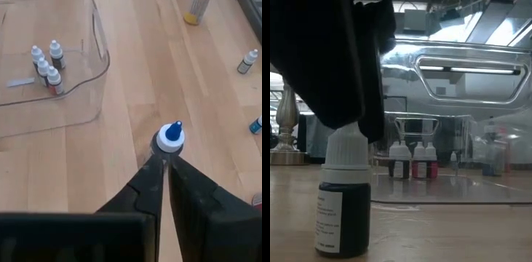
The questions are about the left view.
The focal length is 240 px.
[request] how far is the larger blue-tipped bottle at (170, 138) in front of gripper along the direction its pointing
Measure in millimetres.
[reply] 123
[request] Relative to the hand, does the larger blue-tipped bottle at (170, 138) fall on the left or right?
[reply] right
